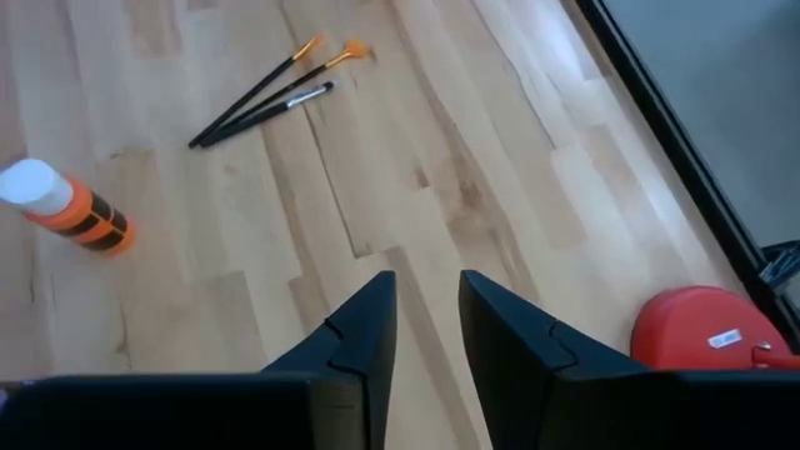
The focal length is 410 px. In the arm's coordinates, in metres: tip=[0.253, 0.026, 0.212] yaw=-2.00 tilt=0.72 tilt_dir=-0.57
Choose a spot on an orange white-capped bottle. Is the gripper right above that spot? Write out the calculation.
Orange white-capped bottle: at (51, 195)
Where the gripper would land: (376, 345)
Offset right in the picture ≈ -0.191 m
Offset up in the picture ≈ 0.072 m
Picture right, in the arm's axes = (cos(yaw), sin(yaw)) = (cos(-2.00), sin(-2.00)) = (-0.416, -0.909)
Picture up, in the arm's axes = (-sin(yaw), cos(yaw)) = (0.909, -0.416)
Move = offset right * picture right + offset up * picture up = -0.191 * (-0.416, -0.909) + 0.072 * (0.909, -0.416) = (0.145, 0.144) m
Goal = tip + move = (0.253, 0.026) + (0.145, 0.144) = (0.398, 0.170) m
Distance to move = sqrt(0.145^2 + 0.144^2) = 0.204 m
Lined up (within 0.02 m)? 0.204 >= 0.02, so no
